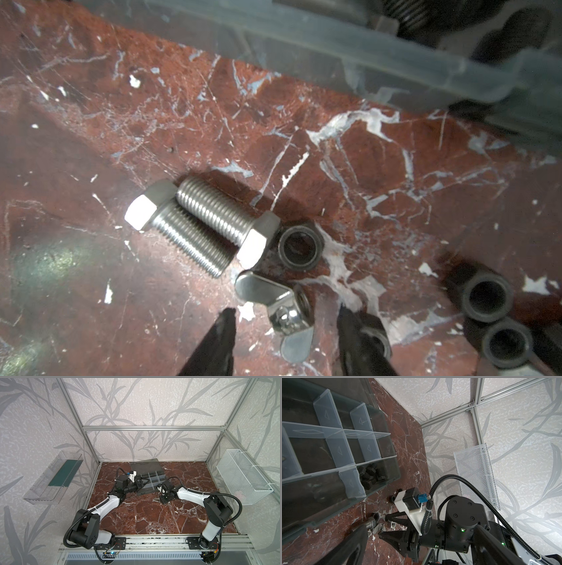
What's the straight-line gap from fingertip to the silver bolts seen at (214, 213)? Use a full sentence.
From the fingertips, the distance to the silver bolts seen at (214, 213) comes to 5.1 cm.
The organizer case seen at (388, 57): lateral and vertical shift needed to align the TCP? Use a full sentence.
To point right at the organizer case seen at (388, 57), I need to shift 2.9 cm right and 9.0 cm up.
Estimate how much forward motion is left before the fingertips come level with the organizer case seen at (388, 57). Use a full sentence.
The remaining forward travel before the fingers are even with the organizer case seen at (388, 57) is 0.6 cm.
